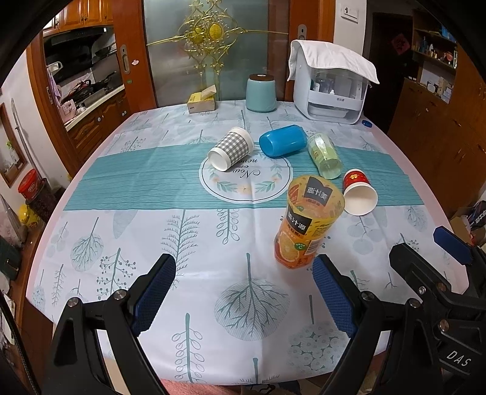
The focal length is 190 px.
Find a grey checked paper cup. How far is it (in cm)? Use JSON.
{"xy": [231, 149], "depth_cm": 36.6}
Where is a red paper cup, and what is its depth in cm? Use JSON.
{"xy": [358, 192], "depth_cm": 29.9}
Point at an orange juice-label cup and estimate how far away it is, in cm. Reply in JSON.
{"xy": [307, 224], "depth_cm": 17.7}
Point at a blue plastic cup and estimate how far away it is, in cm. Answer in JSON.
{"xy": [282, 140], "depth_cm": 39.9}
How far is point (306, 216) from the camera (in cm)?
17.0
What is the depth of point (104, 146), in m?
0.522
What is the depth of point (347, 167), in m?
0.418
